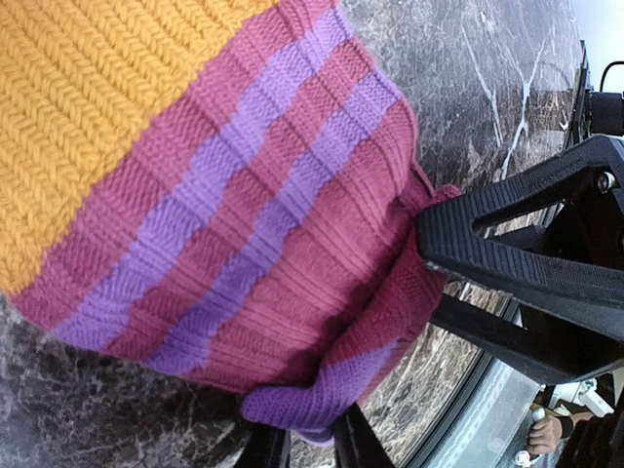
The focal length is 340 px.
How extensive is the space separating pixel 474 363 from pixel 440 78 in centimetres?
17.8

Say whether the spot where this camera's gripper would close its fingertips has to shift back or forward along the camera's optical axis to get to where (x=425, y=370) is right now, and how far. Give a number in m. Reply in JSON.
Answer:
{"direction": "forward", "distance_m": 0.059}

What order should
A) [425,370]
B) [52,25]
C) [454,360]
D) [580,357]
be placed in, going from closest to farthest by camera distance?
[52,25]
[580,357]
[425,370]
[454,360]

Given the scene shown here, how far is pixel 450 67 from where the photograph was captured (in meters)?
0.117

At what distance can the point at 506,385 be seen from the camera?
272 millimetres

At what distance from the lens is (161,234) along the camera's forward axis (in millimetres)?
52

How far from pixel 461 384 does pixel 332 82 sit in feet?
0.672

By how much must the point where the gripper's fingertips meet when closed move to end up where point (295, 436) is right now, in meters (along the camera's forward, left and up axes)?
(0.012, 0.005, -0.018)

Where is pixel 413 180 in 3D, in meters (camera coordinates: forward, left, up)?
(0.095, -0.033, 0.016)

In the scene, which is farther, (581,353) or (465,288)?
(465,288)

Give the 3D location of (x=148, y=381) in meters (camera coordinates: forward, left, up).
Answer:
(0.068, 0.037, -0.034)

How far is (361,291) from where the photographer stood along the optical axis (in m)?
0.088

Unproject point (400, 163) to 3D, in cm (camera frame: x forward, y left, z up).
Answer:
(8.3, -2.5, 1.9)

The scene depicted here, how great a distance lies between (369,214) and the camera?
0.081 metres

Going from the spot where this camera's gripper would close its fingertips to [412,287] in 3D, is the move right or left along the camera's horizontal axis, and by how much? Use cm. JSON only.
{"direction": "right", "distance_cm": 2.9}

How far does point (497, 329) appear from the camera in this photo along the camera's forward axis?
3.85 inches

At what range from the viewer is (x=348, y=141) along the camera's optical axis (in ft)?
0.238

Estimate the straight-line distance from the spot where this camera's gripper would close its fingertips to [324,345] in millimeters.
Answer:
24

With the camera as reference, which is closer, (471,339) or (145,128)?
(145,128)

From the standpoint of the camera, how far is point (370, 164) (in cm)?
7.7

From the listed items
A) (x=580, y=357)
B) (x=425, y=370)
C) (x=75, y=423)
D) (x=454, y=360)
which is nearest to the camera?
(x=75, y=423)

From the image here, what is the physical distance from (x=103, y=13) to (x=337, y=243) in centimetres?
6.7

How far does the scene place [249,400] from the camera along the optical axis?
76 millimetres

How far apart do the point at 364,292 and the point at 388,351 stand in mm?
18

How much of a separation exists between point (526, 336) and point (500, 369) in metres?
0.177

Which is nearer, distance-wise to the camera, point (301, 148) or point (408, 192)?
point (301, 148)

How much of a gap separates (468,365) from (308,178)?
0.615 ft
